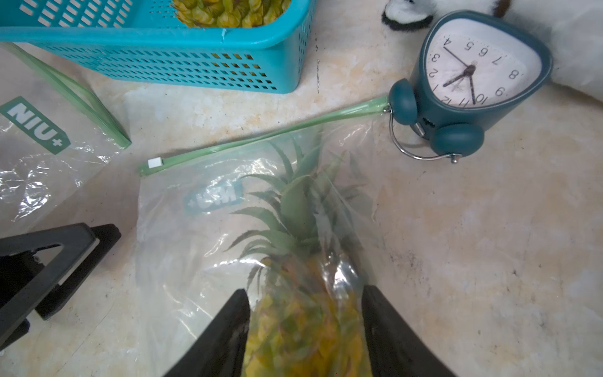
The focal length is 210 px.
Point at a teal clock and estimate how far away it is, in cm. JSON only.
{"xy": [484, 64], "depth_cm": 16.2}
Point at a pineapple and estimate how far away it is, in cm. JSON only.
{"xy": [287, 336], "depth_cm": 10.9}
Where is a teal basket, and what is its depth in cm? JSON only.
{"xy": [128, 40], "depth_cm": 16.8}
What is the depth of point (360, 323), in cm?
10.9
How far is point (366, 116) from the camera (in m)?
0.223
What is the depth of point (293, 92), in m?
0.248
